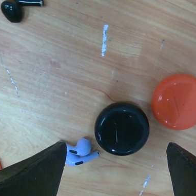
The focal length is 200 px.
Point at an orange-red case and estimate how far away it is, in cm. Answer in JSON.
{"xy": [179, 101], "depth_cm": 16.7}
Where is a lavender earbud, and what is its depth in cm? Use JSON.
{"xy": [81, 152], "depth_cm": 18.3}
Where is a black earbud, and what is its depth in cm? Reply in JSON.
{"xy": [14, 9], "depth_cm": 15.5}
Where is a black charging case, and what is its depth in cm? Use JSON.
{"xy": [121, 128], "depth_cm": 17.1}
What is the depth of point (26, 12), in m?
0.164
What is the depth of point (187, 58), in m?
0.178
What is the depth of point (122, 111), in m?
0.169
